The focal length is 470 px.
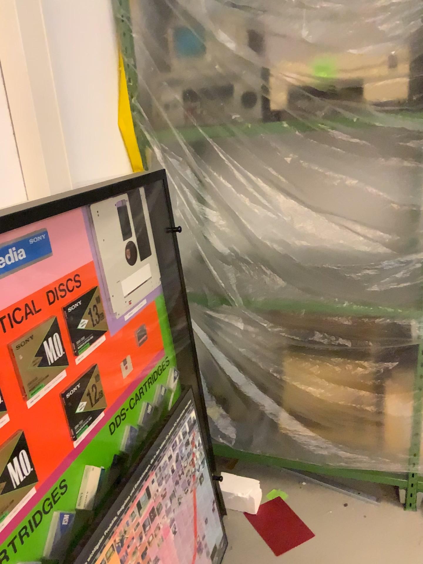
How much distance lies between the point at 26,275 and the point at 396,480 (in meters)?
1.69

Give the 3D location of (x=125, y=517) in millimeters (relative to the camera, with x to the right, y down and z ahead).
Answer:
(-222, 632, 1222)

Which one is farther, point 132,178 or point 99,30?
point 99,30

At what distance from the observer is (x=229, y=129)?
165 cm

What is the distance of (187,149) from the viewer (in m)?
1.71

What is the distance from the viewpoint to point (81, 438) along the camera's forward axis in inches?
48.2

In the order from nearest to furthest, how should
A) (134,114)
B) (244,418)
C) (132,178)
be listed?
1. (132,178)
2. (134,114)
3. (244,418)

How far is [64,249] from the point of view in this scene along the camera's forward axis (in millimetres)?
1190

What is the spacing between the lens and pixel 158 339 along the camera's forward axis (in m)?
1.69

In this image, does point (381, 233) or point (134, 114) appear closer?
point (381, 233)

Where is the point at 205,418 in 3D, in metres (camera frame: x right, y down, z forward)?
(-0.02, 0.56, 1.84)

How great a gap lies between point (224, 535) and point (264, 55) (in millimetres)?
1773

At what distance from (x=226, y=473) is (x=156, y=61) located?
5.68 ft

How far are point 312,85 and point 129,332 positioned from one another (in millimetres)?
1022

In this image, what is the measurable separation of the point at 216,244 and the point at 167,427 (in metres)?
0.72

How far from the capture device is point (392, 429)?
1.72 m

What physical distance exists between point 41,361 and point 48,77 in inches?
27.3

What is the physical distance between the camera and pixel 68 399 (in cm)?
118

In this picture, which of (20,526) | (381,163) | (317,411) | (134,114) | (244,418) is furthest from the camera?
(244,418)

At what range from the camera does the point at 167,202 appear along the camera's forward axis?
1.63 m

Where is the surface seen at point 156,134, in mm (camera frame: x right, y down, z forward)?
(-201, -526, 1739)

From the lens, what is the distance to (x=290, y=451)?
2029 mm

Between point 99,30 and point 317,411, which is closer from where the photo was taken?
point 99,30
